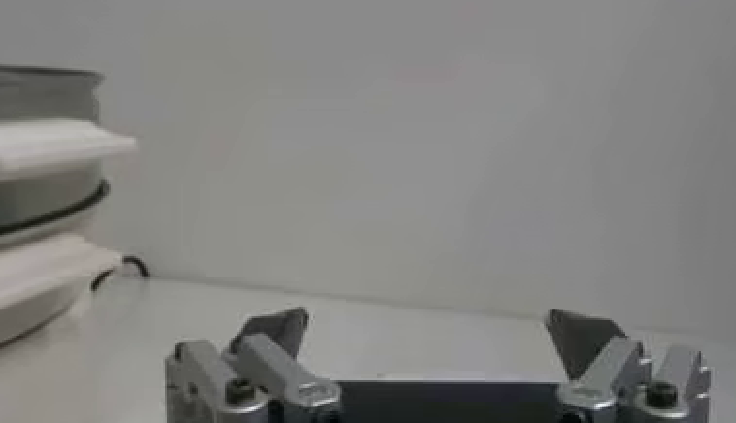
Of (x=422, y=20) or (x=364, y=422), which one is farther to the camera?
(x=422, y=20)

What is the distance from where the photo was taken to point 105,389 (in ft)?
1.556

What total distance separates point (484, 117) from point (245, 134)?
0.238 metres

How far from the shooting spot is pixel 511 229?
60.7cm

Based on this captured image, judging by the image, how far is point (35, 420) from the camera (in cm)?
35.1

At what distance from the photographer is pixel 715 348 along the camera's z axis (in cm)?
57.6

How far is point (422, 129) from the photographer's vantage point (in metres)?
0.604

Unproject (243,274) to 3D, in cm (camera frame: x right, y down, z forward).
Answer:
(-12.8, 6.4, 67.4)

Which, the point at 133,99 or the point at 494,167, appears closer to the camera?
the point at 494,167

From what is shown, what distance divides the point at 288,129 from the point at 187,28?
0.145m

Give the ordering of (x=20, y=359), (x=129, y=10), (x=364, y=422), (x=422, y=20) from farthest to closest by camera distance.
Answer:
(x=129, y=10)
(x=422, y=20)
(x=20, y=359)
(x=364, y=422)

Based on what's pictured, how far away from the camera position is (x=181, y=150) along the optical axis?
0.659 metres

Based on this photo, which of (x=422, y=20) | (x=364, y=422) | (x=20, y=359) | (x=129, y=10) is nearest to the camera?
(x=364, y=422)

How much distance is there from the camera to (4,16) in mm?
672

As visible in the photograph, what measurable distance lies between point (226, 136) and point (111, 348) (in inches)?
8.92

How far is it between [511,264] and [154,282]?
368 millimetres

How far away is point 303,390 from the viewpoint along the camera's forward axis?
15.6 centimetres

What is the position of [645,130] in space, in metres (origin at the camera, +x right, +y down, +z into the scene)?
(0.253, -0.073, 0.563)

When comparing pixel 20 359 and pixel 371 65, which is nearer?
pixel 20 359

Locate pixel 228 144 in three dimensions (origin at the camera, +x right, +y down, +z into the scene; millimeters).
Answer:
(-141, -68, 647)

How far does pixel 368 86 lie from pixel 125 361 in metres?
0.318

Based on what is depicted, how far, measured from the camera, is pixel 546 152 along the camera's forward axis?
0.585 metres

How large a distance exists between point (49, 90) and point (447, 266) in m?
0.403
